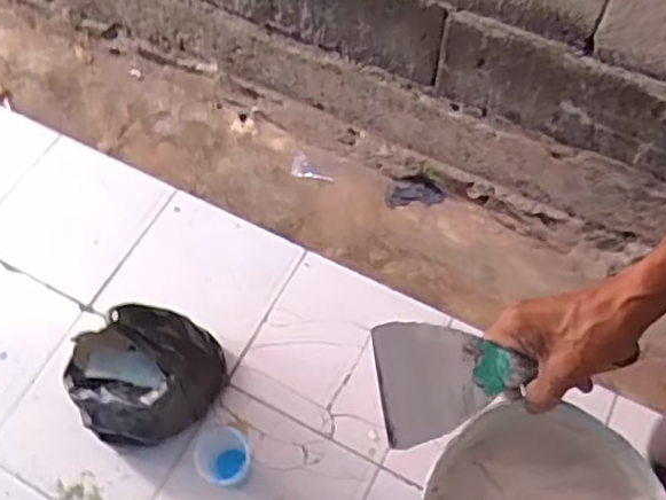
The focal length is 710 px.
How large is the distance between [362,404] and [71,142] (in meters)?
0.85

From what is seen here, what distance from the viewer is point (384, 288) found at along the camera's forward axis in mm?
1441

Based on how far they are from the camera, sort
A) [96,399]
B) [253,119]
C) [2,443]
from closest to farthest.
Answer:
[96,399] < [2,443] < [253,119]

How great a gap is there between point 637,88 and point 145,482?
1.04 m

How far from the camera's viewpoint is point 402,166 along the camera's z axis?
154.2 centimetres

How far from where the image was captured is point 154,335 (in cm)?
116.4

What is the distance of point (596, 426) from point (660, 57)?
70.7 cm

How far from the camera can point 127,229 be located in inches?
57.23

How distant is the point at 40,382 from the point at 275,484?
48.8 centimetres

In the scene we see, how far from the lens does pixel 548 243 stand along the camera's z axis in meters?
1.48

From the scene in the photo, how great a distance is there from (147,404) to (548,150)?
84.5 cm

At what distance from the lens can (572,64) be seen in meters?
1.15

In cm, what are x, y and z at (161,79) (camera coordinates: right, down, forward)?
(-41.8, -41.3, 170.5)

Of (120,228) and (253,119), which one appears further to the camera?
(253,119)

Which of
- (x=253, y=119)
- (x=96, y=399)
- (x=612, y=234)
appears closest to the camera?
(x=96, y=399)

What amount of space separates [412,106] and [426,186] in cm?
21.5

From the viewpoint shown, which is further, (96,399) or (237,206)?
(237,206)

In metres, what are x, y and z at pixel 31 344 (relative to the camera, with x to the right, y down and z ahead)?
(-0.587, 0.184, 1.359)

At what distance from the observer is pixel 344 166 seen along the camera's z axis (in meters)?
1.59

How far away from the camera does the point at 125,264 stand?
139.5 centimetres

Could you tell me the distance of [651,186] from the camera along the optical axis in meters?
1.26

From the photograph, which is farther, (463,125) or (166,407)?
(463,125)

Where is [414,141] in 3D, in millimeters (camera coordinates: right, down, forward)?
(168, -225, 1477)
